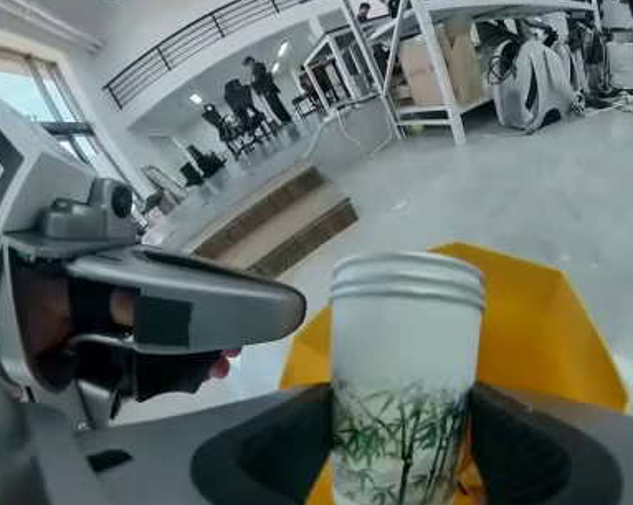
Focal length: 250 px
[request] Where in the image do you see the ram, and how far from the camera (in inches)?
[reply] I don't see any ram in this image.
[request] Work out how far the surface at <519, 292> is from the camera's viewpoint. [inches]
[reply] 5.7 in from the camera.
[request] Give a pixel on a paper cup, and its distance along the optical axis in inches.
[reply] <402, 403>, 2.8 in
